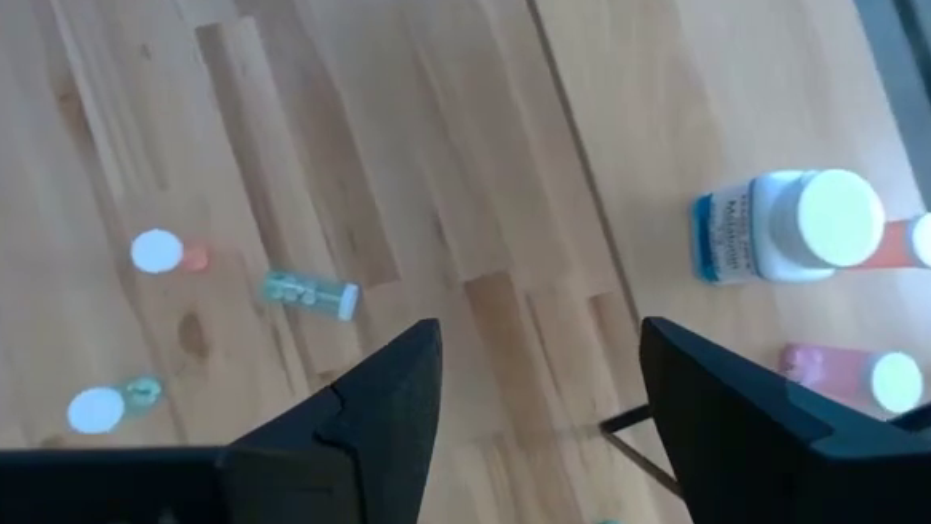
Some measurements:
**Relative to the white bottle @ column 786, row 227, is the round white cap @ column 98, row 403 on the left or the right in the image?**
left

**In this photo, which way must the white bottle @ column 786, row 227 travel vertically to reach the round white cap @ column 98, row 403: up or down?**
down

